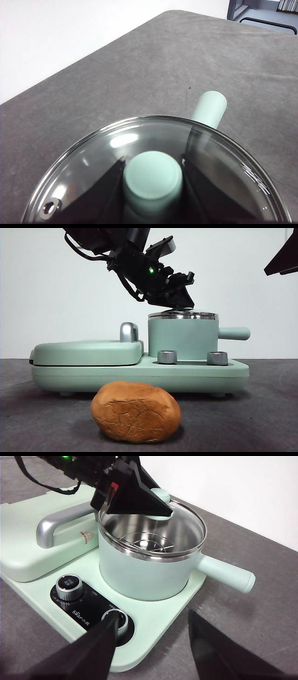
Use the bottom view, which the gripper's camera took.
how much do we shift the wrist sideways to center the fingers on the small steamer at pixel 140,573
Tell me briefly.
It comes to 17 mm left.
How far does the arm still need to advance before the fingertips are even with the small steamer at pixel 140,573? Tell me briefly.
Roughly 146 mm.
